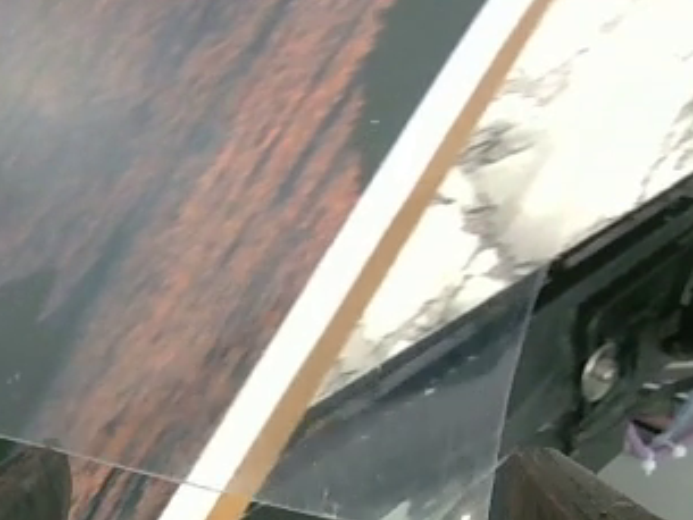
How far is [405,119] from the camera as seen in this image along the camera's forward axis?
27.2 centimetres

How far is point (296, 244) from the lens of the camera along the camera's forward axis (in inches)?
10.06

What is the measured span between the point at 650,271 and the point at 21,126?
315 millimetres

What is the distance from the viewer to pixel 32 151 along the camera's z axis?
192 millimetres

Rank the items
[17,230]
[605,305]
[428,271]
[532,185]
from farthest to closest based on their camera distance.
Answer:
[605,305] > [532,185] > [428,271] > [17,230]

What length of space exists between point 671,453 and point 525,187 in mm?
262

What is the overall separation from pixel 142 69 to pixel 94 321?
0.198 ft

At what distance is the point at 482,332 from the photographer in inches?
13.66

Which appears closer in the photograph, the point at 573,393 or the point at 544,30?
the point at 544,30

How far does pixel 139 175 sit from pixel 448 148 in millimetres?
113

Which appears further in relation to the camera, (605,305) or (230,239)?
(605,305)

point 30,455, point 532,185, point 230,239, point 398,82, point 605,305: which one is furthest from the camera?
point 605,305

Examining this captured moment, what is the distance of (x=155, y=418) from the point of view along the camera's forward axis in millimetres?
237

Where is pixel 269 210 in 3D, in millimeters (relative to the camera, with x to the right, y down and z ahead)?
(-21, -13, 244)

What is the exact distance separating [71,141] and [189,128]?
0.03 m

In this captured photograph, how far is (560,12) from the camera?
1.042 ft

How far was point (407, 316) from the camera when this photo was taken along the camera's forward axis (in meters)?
0.31

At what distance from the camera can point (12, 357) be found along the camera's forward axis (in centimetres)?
20.2

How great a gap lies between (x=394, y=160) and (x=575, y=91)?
0.10m

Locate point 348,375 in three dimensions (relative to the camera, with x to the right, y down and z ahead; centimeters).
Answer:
(0.1, 3.9, 29.5)

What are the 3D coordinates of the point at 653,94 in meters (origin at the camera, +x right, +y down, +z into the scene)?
(0.128, -0.069, 0.383)

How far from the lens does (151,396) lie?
234mm

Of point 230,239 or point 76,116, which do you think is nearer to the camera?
point 76,116
